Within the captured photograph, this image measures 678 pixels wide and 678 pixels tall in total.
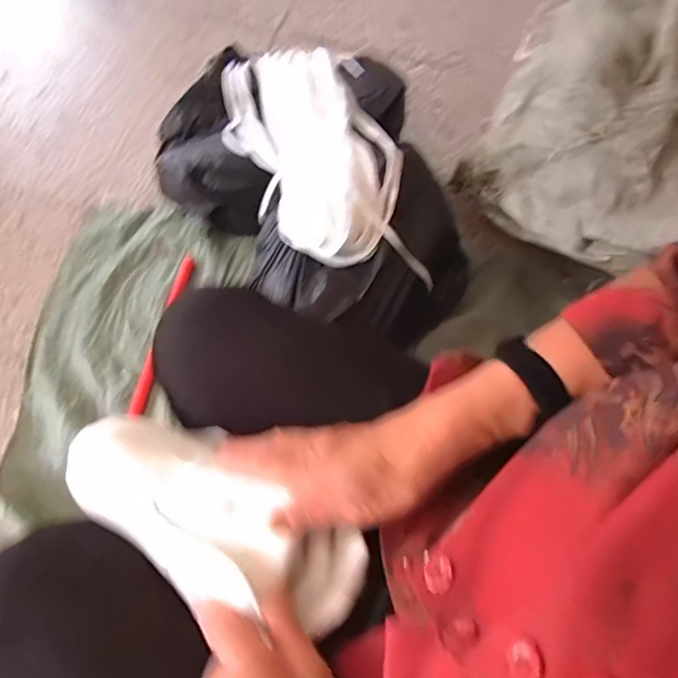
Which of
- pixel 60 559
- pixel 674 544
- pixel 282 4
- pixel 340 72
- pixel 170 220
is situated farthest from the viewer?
pixel 282 4

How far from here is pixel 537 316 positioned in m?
0.952

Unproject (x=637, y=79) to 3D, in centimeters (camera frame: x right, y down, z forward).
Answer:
(42.5, -36.9, 70.7)

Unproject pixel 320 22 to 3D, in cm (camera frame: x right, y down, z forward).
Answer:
(-5.0, -87.7, 138.1)

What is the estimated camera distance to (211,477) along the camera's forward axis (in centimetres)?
35.4

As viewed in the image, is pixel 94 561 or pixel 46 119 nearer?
pixel 94 561

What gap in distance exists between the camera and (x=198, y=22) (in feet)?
4.494

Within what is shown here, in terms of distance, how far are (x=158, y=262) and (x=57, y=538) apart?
0.691m

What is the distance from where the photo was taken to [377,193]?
746mm

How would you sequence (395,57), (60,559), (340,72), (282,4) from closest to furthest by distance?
(60,559) → (340,72) → (395,57) → (282,4)

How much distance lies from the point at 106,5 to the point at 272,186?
35.81 inches

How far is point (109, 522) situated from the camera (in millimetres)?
386

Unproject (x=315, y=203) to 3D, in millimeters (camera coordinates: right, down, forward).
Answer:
(-36, -204, 751)

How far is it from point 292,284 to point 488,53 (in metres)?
0.903

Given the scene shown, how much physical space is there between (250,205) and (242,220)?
42 mm

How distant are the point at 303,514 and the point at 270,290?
50.2 cm

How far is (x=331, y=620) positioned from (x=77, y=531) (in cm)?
20.4

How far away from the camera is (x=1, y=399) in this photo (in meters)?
0.888

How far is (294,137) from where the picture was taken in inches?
33.91

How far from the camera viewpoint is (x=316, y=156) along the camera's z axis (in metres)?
0.818

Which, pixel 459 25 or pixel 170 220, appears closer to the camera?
pixel 170 220

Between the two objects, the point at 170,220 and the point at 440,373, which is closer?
the point at 440,373

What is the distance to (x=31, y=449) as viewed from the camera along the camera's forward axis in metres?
0.824
